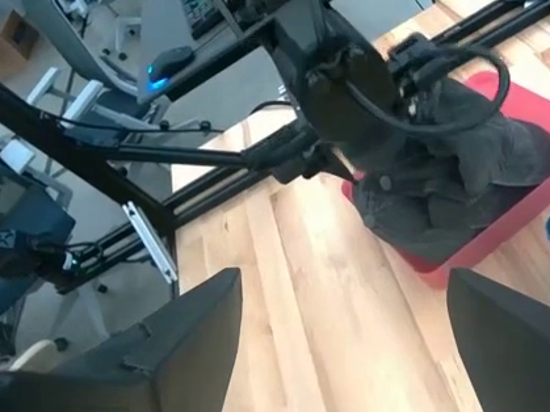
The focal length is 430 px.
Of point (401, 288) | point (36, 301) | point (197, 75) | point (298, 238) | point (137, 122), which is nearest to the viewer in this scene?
point (401, 288)

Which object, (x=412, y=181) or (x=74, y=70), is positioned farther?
(x=74, y=70)

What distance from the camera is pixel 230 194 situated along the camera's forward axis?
77.6 cm

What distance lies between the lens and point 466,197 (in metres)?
0.425

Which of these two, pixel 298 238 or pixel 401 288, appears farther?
pixel 298 238

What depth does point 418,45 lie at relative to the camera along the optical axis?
36.1 cm

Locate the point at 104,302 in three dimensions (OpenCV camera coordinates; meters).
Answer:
(-0.841, 0.480, 2.164)

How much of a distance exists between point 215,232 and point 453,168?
0.437m

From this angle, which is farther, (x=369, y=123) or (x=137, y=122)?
(x=137, y=122)

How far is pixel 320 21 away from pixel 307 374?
0.422 m

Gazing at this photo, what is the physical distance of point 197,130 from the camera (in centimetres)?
243.6

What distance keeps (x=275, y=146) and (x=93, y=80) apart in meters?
1.861

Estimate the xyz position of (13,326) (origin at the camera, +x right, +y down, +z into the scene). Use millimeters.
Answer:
(-1440, 667, 2440)

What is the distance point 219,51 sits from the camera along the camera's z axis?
96.8 cm

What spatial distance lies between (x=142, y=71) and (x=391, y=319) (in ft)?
2.903

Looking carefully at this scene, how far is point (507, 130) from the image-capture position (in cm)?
44.5

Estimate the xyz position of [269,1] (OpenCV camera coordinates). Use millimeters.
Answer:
(-3, -131, 275)

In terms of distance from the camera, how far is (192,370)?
0.072 metres

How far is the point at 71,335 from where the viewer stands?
2132mm

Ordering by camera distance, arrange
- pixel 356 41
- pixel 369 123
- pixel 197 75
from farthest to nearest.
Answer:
pixel 197 75, pixel 369 123, pixel 356 41

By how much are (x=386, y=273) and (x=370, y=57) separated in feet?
1.130

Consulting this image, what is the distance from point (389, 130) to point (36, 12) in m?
2.195

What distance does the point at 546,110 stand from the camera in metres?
0.474
